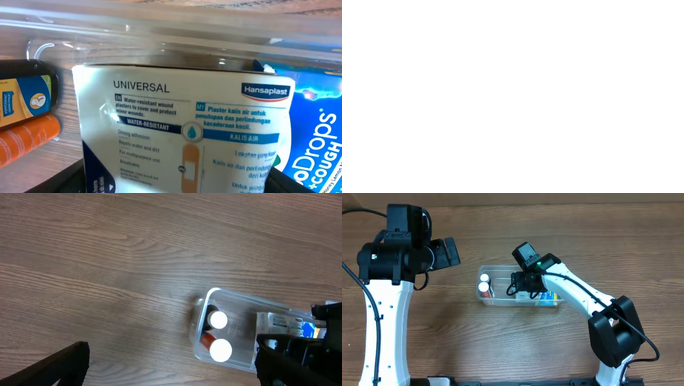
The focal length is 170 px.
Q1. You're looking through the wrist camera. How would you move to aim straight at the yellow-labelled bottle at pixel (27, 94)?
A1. Roughly 4.8 inches left and 0.5 inches up.

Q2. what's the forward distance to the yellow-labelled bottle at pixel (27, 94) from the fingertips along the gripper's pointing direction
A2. 2.4 inches forward.

